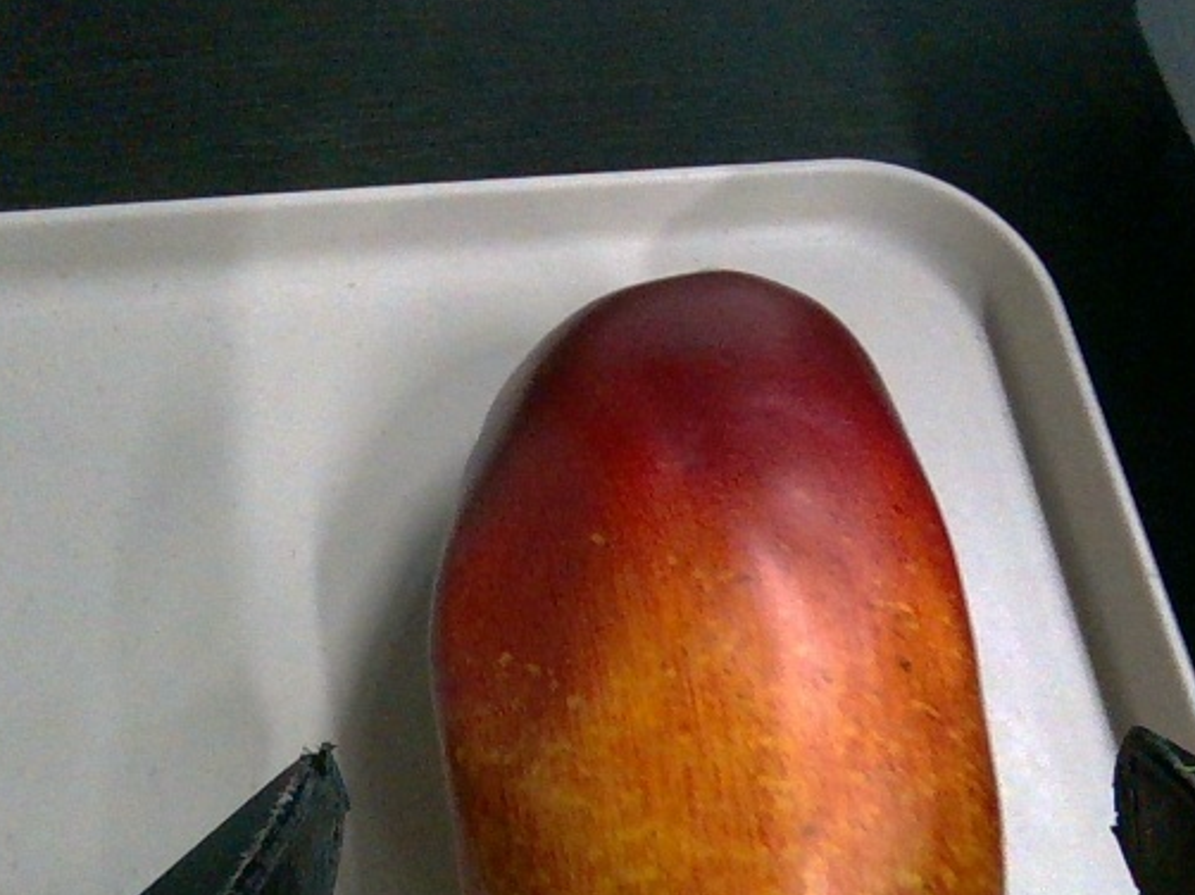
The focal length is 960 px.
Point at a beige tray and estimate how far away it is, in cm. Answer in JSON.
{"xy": [96, 432], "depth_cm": 15.1}
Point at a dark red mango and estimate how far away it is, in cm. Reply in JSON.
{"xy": [712, 672], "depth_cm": 8.4}
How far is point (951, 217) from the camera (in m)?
0.165
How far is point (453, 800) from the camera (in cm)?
9.7
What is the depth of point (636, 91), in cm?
18.6
